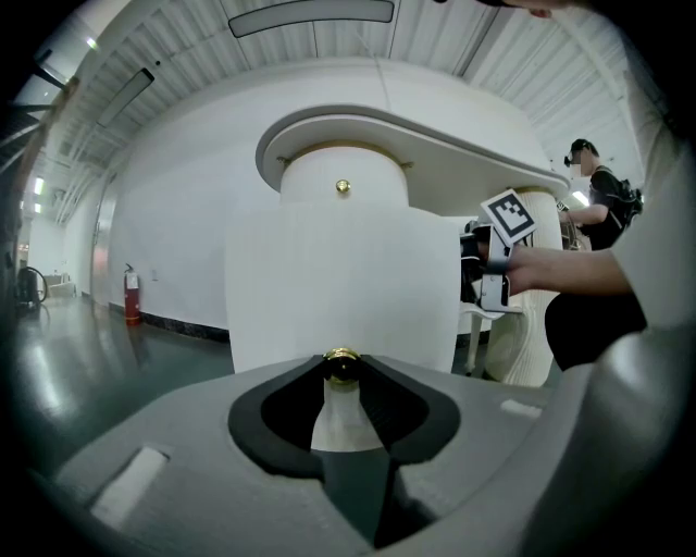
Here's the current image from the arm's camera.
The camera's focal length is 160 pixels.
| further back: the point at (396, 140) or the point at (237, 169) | The point at (237, 169) |
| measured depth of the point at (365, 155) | 12.2 in |
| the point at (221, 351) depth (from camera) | 28.5 in |
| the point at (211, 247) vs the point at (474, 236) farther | The point at (211, 247) |
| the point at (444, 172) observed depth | 15.7 in |
